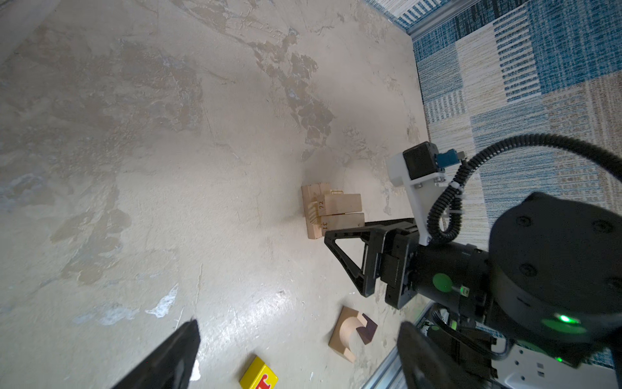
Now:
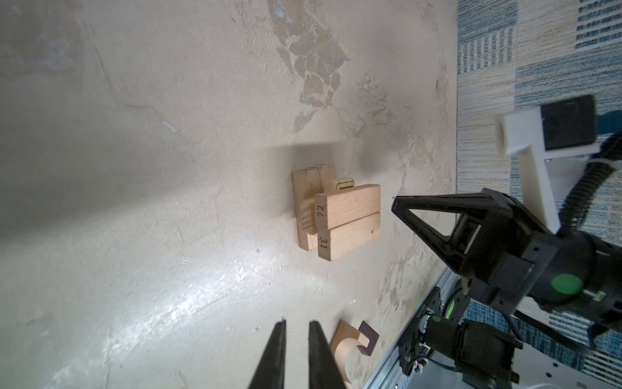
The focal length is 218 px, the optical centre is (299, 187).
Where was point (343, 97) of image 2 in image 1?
[334, 140]
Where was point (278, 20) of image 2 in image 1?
[291, 98]
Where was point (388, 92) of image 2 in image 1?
[367, 137]
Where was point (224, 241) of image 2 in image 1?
[261, 224]
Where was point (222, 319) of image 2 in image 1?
[259, 277]
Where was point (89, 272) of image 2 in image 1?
[195, 229]
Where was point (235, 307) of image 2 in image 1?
[267, 271]
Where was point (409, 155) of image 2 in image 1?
[390, 182]
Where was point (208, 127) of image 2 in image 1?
[254, 156]
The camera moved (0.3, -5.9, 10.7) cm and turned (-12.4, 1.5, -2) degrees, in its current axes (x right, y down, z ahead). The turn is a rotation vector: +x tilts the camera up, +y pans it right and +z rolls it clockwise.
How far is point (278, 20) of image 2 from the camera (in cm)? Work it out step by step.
In image 1: (291, 98)
Lens distortion: small, but non-square pixels can throw off triangulation
Depth by eye: about 19.4 cm
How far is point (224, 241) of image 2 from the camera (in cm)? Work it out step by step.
In image 1: (261, 224)
Lens distortion: small
Without the rotation = (261, 224) rotated by (12.4, -1.5, 2) degrees = (255, 175)
Parallax in y = 175 - 241 = -66 px
Pixels from centre = 175 - 187 = -12 px
Depth = (focal length * move down - pixels from centre * move ahead) / parallax = (218 * (-5.9) - (-12) * 10.7) / (-66) = (-1286.2 - (-128.4)) / (-66) = -1157.8 / (-66) = 17.5 cm
